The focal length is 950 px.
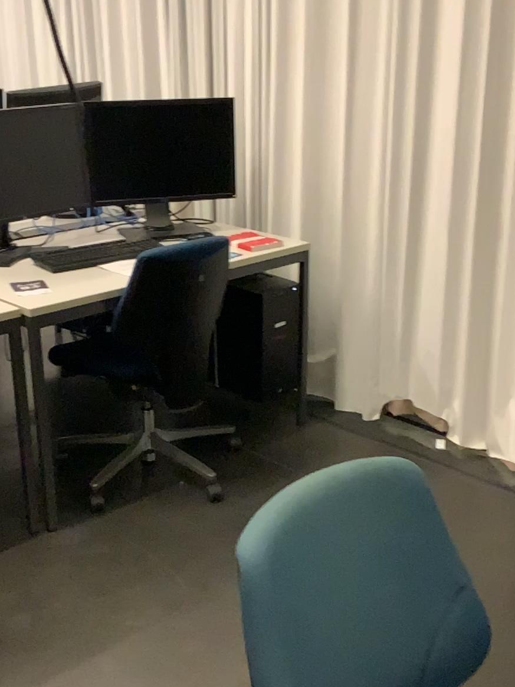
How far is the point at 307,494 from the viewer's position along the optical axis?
1.15 m

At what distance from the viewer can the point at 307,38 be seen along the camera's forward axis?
140 inches

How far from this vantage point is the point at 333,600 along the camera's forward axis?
45.5 inches

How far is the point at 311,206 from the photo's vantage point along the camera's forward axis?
3.75m

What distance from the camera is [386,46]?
10.8 feet

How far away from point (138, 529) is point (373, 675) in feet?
6.10

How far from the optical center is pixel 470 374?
3.34 meters

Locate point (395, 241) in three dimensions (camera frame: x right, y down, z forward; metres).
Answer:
(0.50, -0.37, 3.44)

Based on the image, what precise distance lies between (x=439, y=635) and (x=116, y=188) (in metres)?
2.53

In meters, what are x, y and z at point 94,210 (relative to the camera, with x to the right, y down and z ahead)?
(-0.59, -0.48, 3.42)

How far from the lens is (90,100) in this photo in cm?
341

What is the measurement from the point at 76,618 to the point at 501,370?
1632 mm

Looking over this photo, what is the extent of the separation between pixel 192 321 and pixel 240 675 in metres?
1.13

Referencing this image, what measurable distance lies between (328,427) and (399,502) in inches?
96.8

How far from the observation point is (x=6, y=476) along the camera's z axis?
3.25 m

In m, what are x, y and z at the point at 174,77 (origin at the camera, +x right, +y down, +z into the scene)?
(-0.36, -1.14, 4.10)

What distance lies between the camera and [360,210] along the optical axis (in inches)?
141
